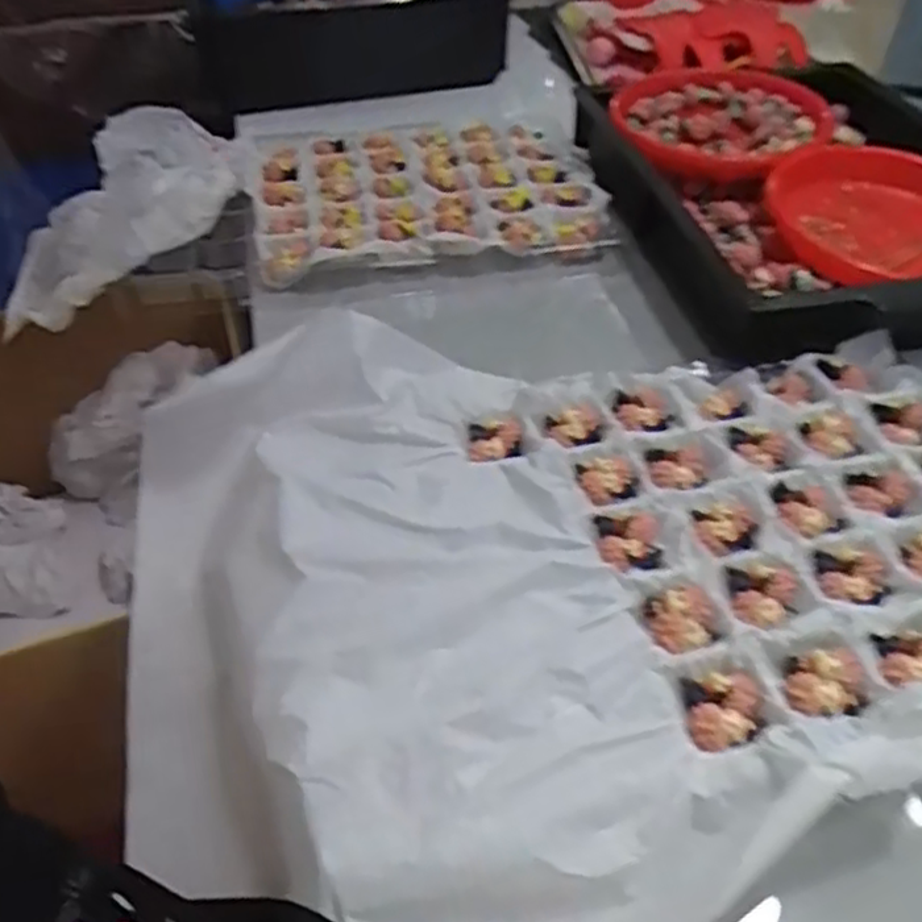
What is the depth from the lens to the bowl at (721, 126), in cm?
73.7
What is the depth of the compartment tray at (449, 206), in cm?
73.2
